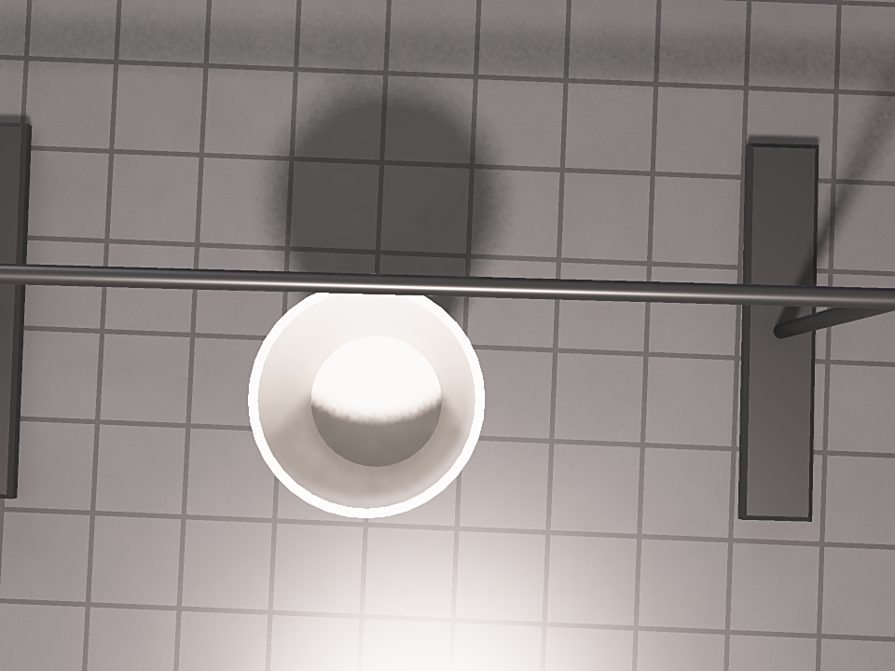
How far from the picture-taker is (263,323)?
74.9cm

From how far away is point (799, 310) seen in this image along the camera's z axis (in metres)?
0.737

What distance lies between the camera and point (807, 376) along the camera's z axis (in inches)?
28.95

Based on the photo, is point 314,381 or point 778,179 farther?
point 778,179

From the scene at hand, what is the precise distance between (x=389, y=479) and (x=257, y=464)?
0.496 feet

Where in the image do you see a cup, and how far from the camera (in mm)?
[366, 402], 636 mm

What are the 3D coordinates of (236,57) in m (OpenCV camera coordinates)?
(-0.092, -0.121, 0.755)

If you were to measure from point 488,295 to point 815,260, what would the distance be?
0.247 meters

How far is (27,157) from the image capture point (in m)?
0.746

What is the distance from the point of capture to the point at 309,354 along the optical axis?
612 millimetres

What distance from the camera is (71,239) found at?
75.1cm

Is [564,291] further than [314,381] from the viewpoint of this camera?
No

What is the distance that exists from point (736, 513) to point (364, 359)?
20.0 cm

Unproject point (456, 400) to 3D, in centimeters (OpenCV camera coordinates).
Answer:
(0.3, 2.2, 60.3)

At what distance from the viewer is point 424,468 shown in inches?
23.57

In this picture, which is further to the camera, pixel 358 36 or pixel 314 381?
pixel 358 36

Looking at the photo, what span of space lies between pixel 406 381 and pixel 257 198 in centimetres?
15.4

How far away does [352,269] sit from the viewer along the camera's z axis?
75.0cm
